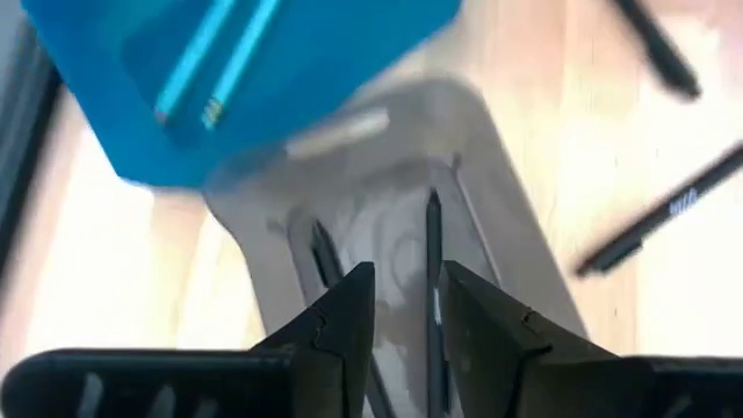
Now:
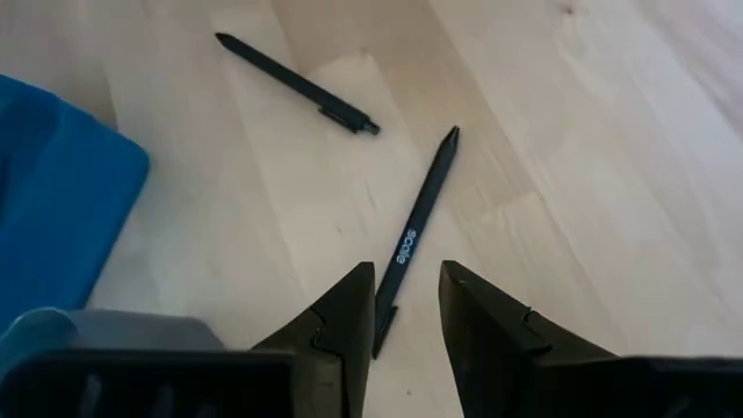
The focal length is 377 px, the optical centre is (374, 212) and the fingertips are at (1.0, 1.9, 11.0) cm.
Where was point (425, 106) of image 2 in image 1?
out of view
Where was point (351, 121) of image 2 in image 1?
[675, 76]
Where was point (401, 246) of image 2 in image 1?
[676, 199]
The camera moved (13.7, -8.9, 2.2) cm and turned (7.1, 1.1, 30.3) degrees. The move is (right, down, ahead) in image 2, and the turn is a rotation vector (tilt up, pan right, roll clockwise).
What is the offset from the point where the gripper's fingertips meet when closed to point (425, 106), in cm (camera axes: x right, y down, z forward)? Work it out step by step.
In image 1: out of view, so can't triangulate
Estimated depth ~ 22.2 cm
Right of the camera = (x - centre x) * depth / focal length = (425 - 374) * 22.2 / 377 = 3.0 cm
Down from the camera = (y - centre y) * depth / focal length = (106 - 212) * 22.2 / 377 = -6.2 cm
From the fingertips = (right, down, depth) - fingertips = (3.0, -6.2, 22.2) - (1.0, 1.9, 11.0) = (2.0, -8.1, 11.2) cm
Between the fingers? no
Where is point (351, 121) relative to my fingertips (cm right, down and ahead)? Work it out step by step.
In image 1: (675, 76)
Lens distortion: small
Without the rotation = (675, 76) rotated by (-7.1, -1.1, -30.3) degrees = (557, 6)
Parallax in x = 557 - 351 = 206 px
Pixels from centre = 557 - 374 = 183 px
Depth = (focal length * move right - pixels from centre * move ahead) / parallax = (377 * 13.7 - 183 * 2.2) / 206 = (5164.9 - 402.6) / 206 = 4762.3 / 206 = 23.1 cm
Right of the camera = (x - centre x) * depth / focal length = (351 - 374) * 23.1 / 377 = -1.4 cm
Down from the camera = (y - centre y) * depth / focal length = (121 - 212) * 23.1 / 377 = -5.6 cm
From the fingertips = (right, down, depth) - fingertips = (-1.4, -5.6, 23.1) - (1.0, 1.9, 11.0) = (-2.4, -7.5, 12.1) cm
Between the fingers? no
